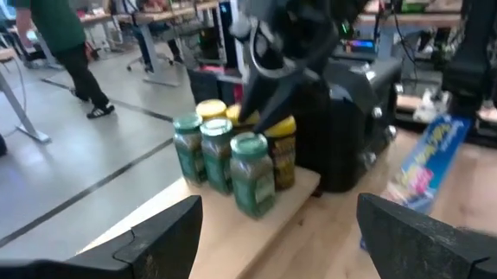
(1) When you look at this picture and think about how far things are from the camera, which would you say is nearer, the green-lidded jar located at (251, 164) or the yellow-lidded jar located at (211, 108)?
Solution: the green-lidded jar
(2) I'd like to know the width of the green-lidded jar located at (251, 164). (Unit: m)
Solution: 0.055 m
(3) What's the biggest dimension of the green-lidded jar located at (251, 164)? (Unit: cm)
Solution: 11.6 cm
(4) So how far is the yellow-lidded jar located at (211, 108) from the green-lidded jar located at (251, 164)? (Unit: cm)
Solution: 13.7 cm
